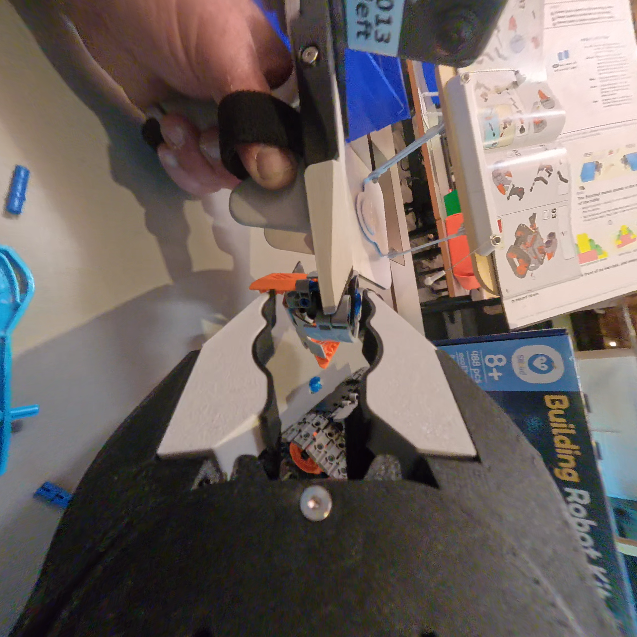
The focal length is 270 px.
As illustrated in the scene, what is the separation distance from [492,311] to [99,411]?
5.117 ft

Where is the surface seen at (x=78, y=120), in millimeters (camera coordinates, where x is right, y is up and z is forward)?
(-138, 114, 154)

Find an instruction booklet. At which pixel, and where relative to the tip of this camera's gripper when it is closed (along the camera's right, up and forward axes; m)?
(551,172), offset (0.299, 0.172, 0.191)

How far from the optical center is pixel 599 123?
1.191 feet

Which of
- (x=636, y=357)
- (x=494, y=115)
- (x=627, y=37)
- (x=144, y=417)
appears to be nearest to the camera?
(x=144, y=417)

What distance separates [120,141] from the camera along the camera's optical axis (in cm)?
17.0

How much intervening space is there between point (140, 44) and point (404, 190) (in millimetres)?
3120

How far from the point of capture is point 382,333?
0.329 ft

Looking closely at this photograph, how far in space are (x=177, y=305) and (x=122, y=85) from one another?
0.13 meters

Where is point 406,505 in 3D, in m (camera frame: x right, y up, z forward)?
(0.016, -0.034, 0.049)

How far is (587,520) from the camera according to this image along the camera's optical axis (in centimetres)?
27.2

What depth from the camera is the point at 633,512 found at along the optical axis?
4.83 m

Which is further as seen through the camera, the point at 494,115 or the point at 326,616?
the point at 494,115

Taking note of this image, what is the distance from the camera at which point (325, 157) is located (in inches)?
4.31

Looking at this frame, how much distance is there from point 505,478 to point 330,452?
0.17 metres

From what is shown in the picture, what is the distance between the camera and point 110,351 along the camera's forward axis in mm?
149

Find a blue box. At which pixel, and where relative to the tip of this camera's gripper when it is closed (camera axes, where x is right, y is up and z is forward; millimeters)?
[517,396], offset (229, -105, 157)

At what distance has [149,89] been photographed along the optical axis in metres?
0.15

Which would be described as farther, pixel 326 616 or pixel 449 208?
pixel 449 208
